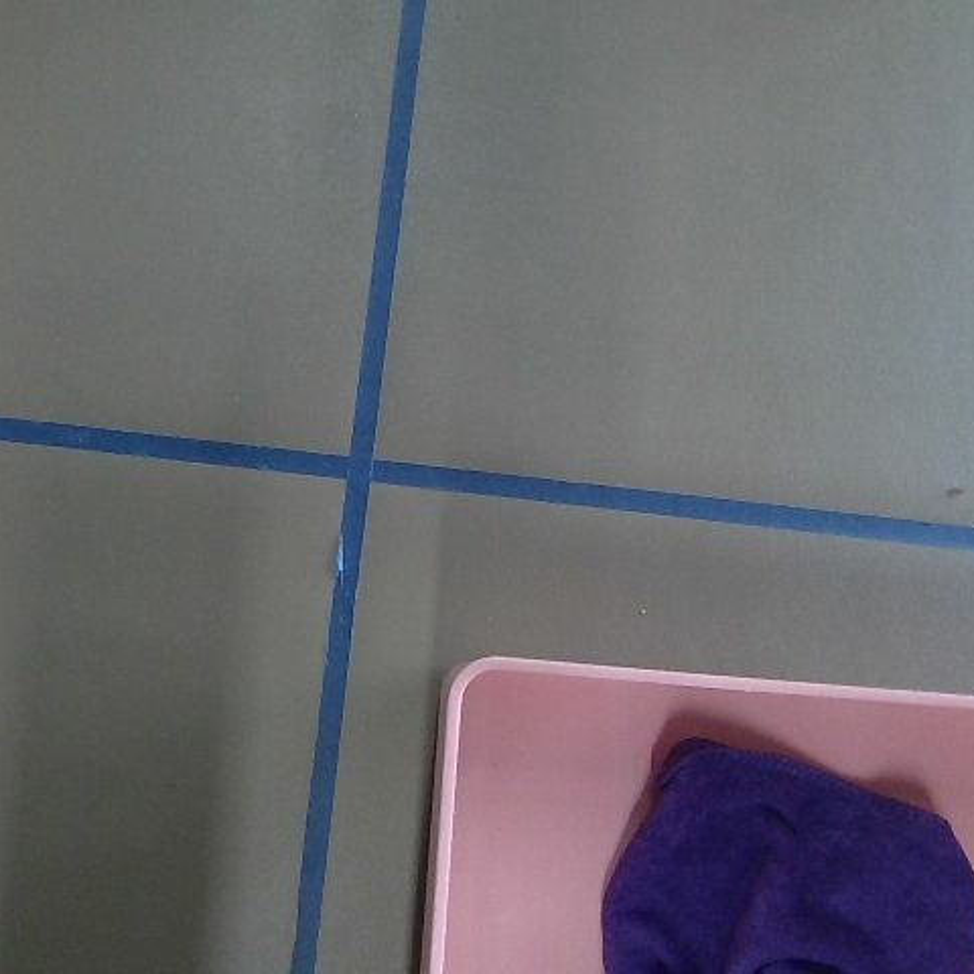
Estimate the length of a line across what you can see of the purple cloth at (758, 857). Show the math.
Actual size: about 13.6 cm
Endpoints: (621, 857), (964, 857)
Size in the image = 964 - 621 = 343 px
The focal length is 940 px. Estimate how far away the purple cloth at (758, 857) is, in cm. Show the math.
Distance = focal length * actual size / size in the image = 940 * 13.6 / 343 = 37.3 cm
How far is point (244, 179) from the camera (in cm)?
41.4
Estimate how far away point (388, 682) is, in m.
0.392
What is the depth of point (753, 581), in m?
0.403
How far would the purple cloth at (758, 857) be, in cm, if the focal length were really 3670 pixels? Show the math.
Distance = focal length * actual size / size in the image = 3670 * 13.6 / 343 = 145.5 cm
